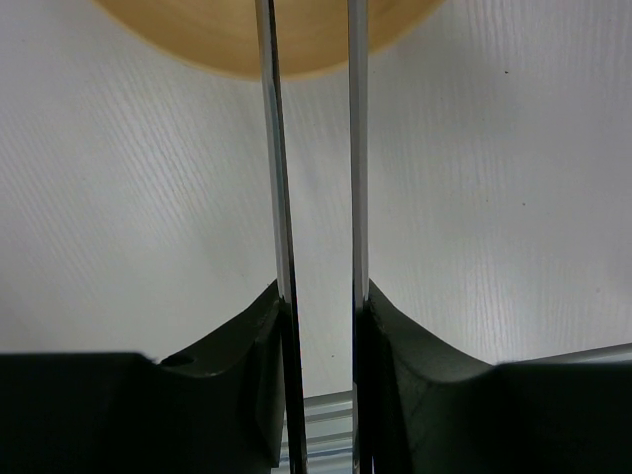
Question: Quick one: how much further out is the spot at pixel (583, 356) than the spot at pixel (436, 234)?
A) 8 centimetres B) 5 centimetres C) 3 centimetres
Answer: B

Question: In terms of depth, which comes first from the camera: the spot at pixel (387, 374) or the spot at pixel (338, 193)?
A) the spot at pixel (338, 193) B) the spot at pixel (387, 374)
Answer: B

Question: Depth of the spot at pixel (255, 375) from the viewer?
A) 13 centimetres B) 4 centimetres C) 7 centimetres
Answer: C

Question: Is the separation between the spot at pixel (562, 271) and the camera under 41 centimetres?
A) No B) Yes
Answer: B

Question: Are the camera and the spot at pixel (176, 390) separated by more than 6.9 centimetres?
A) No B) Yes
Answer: A

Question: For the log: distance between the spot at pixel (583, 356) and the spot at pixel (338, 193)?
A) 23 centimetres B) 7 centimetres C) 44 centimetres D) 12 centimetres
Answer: A

